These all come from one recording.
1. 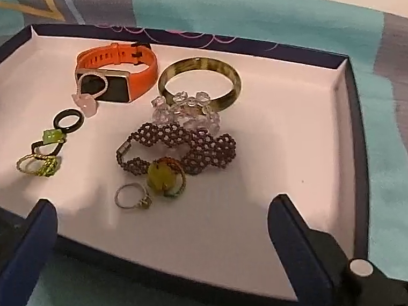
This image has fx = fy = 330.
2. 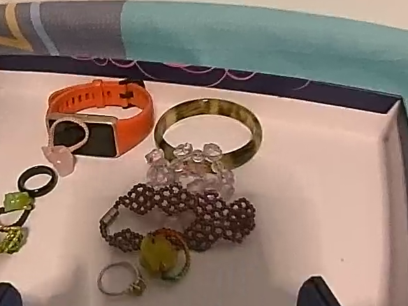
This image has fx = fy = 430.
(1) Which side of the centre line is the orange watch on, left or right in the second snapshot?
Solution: left
